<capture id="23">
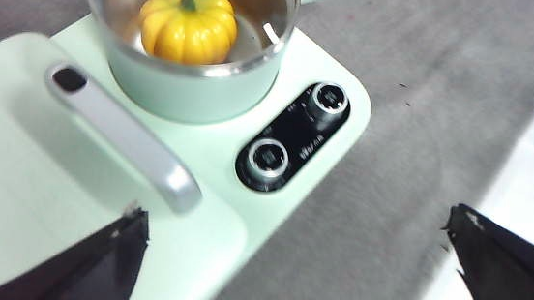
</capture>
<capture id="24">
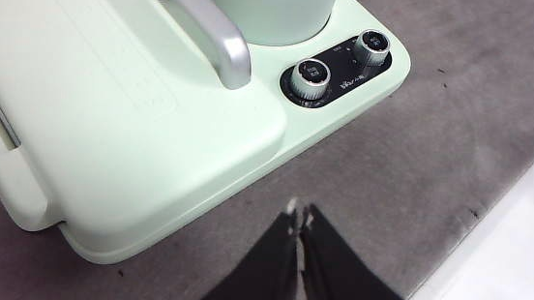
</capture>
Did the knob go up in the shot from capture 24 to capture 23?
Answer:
No.
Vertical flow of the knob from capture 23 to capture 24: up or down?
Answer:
Up.
